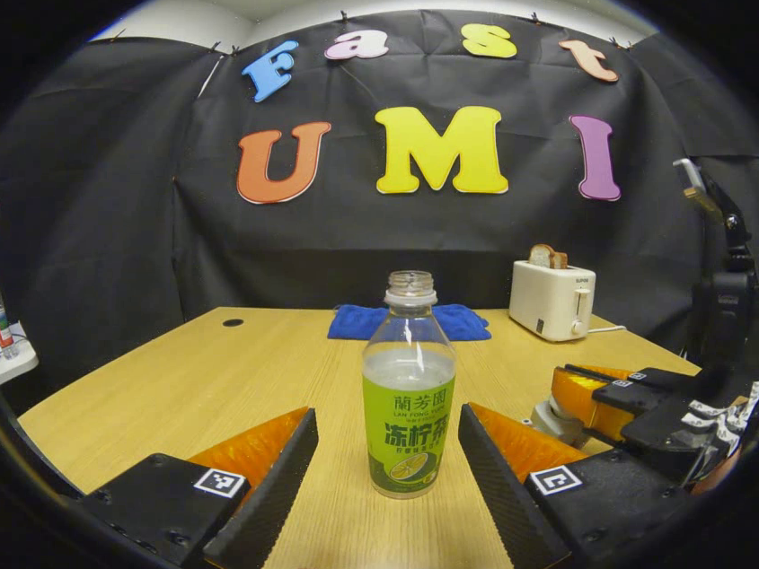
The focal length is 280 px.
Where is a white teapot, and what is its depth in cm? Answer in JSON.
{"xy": [548, 417], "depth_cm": 19.6}
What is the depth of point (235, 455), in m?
0.088
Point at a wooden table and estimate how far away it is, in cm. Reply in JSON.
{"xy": [215, 379], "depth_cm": 34.4}
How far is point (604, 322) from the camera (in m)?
0.541
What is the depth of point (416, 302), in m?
0.157
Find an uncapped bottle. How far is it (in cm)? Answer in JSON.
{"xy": [407, 388], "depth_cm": 14.5}
